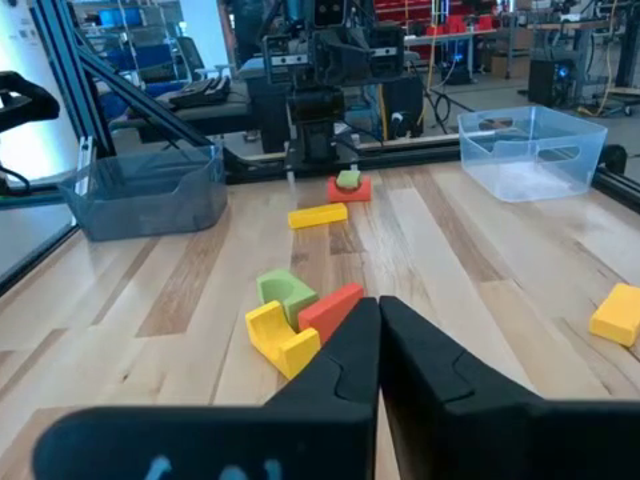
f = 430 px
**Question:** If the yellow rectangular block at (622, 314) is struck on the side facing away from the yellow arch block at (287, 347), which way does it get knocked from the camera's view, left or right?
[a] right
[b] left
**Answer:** b

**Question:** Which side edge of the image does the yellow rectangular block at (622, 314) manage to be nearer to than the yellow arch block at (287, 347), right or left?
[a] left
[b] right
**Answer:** b

